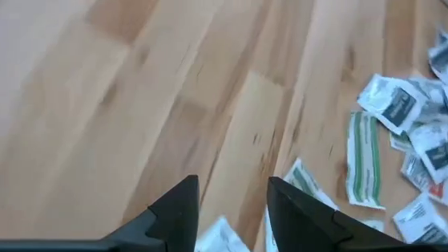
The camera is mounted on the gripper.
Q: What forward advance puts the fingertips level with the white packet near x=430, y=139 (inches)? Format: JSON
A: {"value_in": 5.5}
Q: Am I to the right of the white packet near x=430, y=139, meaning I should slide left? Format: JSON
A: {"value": false}
